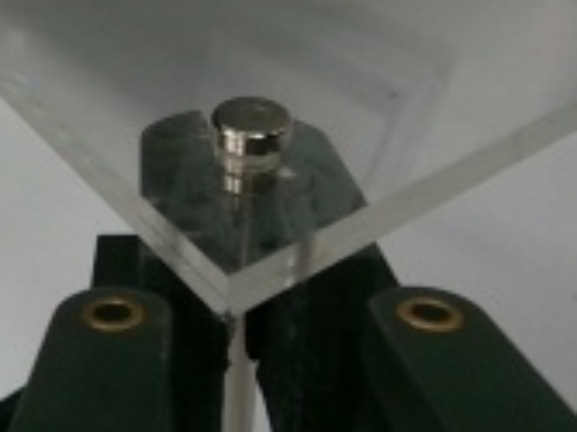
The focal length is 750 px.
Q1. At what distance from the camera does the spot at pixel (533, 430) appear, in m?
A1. Close to 0.06 m.

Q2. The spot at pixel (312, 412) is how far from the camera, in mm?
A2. Somewhere near 81 mm.

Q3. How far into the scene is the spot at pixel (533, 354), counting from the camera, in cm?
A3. Roughly 14 cm from the viewpoint.

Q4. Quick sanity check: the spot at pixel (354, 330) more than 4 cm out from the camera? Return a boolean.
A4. true

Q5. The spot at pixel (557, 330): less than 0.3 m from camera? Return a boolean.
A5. true

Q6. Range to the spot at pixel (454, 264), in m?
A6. It's 0.16 m away.

